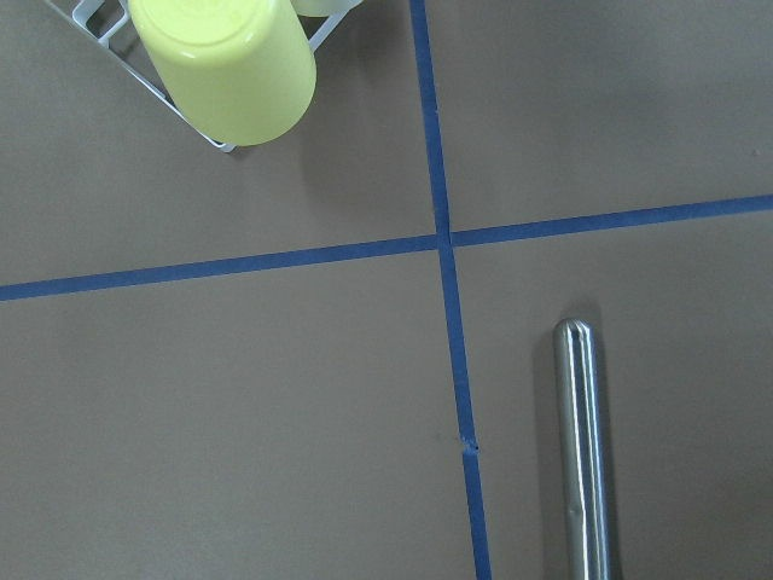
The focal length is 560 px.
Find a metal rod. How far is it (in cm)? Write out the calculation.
Pixel: (583, 483)
Edge pixels: (562, 451), (602, 448)
Span in pixels = √((602 − 562)² + (451 − 448)²) = 40 px
Actual span ≈ 2.4 cm
Depth = focal length × actual span ÷ span in pixels = 560 × 2.4 ÷ 40 = 33.6 cm
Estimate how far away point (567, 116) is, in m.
0.362
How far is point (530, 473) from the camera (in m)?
0.366
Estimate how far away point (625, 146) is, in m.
0.362
